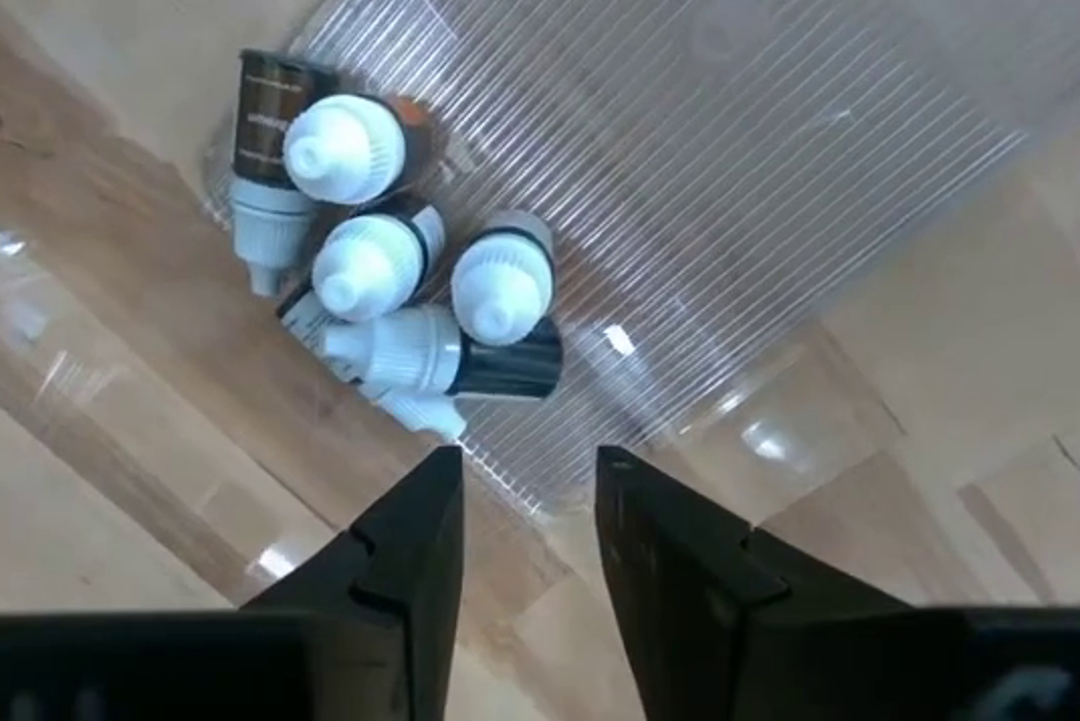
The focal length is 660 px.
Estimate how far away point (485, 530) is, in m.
0.18
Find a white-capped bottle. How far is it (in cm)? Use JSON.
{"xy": [406, 350], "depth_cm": 12.9}
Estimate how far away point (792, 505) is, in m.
0.17
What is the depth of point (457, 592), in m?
0.09
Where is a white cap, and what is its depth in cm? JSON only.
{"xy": [344, 142], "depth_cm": 10.8}
